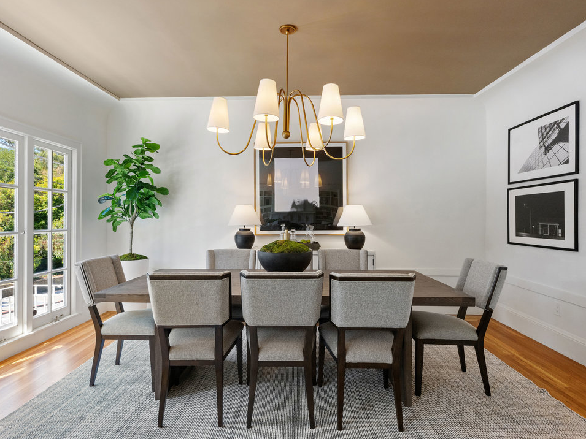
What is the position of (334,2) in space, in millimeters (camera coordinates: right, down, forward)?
(269, -1439, 2264)

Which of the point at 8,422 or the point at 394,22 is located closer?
the point at 8,422

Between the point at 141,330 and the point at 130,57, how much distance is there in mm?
2397

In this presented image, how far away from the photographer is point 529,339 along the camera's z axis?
3418mm

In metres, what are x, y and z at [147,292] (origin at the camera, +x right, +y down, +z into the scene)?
(-0.94, 0.47, 2.17)

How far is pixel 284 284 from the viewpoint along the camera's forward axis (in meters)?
1.86

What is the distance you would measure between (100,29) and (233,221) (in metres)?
2.08

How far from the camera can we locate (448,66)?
11.0ft

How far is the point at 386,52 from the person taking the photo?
9.82 feet

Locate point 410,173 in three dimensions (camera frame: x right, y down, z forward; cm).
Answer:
(144, -57, 426)

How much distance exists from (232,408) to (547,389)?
2.16 metres

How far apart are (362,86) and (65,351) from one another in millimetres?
3957

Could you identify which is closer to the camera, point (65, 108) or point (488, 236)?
point (65, 108)

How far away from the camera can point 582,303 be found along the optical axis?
2848 mm

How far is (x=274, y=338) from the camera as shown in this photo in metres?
2.00

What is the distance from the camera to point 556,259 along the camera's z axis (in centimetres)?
315

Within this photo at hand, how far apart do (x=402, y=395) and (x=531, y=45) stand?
9.89 feet

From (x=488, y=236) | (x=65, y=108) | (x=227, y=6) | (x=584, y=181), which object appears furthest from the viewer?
(x=488, y=236)

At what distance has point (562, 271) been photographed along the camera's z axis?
121 inches

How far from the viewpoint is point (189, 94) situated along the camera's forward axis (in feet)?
13.3

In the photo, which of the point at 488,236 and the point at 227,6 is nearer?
the point at 227,6

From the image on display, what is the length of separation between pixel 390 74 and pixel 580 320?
2.75m

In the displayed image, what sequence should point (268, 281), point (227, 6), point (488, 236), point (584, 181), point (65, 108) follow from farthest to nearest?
point (488, 236), point (65, 108), point (584, 181), point (227, 6), point (268, 281)
